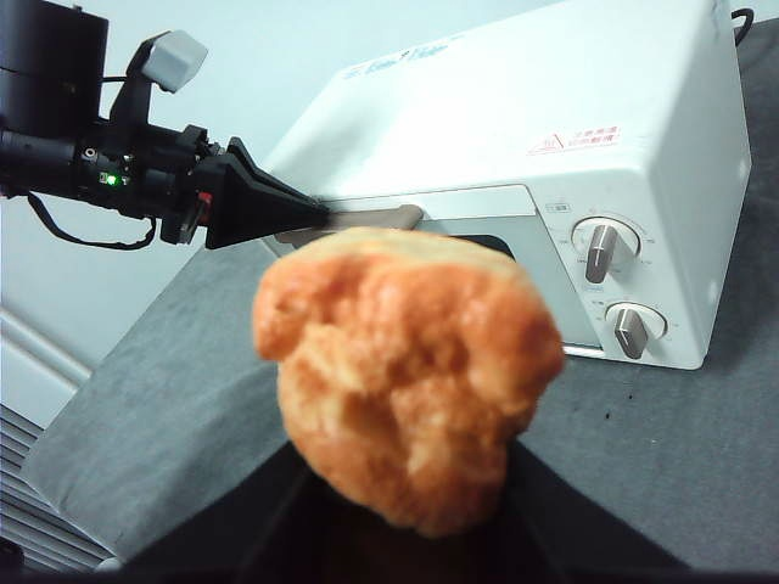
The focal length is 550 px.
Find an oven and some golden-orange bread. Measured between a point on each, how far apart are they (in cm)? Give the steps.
Oven: at (586, 111), depth ~ 31.1 cm
Golden-orange bread: at (408, 377), depth ~ 7.7 cm
Difference across the image ~ 15.4 cm
Depth difference = 31.1 - 7.7 = 23.4 cm
Distance = sqrt(difference across the image**2 + depth difference**2) = sqrt(15.4**2 + 23.4**2) = 28.0 cm
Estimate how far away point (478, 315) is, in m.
0.077
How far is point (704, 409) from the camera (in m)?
0.376
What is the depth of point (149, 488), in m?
0.613
